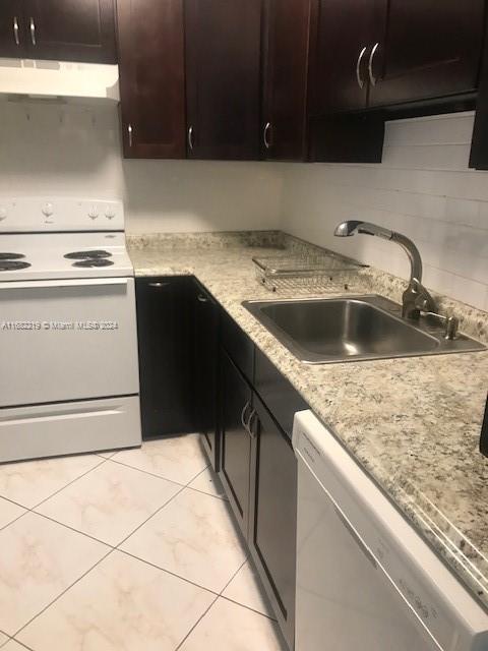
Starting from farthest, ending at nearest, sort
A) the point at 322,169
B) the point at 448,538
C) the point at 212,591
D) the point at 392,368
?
the point at 322,169
the point at 212,591
the point at 392,368
the point at 448,538

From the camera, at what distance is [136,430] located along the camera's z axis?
8.04ft

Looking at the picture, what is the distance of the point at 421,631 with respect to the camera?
2.14 feet

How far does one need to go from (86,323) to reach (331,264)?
110 centimetres

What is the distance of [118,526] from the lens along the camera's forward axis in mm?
1974

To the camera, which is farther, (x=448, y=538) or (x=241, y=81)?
(x=241, y=81)

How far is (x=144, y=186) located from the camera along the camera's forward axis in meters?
2.71

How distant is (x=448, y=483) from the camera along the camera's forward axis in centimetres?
79

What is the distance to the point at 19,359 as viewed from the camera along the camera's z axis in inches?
86.5

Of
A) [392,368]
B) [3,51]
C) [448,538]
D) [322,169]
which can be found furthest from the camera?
[322,169]

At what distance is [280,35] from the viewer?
6.84 ft

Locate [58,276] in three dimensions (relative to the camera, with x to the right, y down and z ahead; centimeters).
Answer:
(-77, -20, 214)

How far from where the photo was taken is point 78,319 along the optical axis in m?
2.21

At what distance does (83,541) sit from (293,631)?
920mm

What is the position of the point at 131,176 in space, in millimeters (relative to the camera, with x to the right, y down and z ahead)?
(-584, -775, 2680)

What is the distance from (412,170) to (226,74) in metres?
1.02

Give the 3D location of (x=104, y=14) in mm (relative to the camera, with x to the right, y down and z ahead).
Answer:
(-580, -1289, 2139)

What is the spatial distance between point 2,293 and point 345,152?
57.4 inches

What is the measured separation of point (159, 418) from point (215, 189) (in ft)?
4.18

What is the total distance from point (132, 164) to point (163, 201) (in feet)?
0.80

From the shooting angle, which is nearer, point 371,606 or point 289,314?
point 371,606

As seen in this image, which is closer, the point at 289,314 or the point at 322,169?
the point at 289,314

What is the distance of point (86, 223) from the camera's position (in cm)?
257
